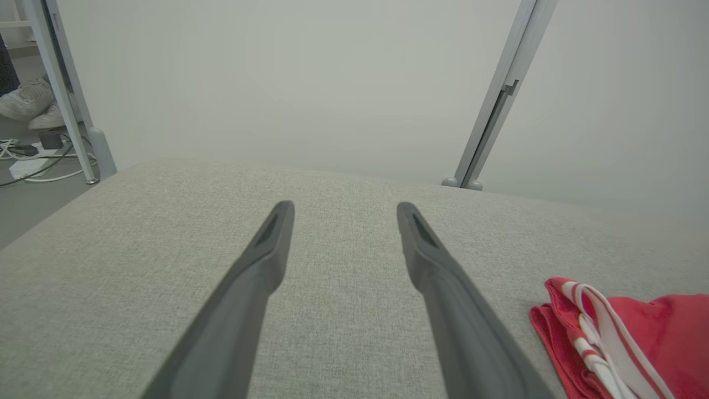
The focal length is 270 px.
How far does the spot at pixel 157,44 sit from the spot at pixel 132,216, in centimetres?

approx. 52.7 centimetres

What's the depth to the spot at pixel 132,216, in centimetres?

approx. 28.0 centimetres

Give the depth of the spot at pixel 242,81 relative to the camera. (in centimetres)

approx. 63.1 centimetres

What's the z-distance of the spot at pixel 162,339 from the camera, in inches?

approx. 7.0 inches

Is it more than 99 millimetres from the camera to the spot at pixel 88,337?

yes

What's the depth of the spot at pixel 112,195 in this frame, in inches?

approx. 12.3 inches

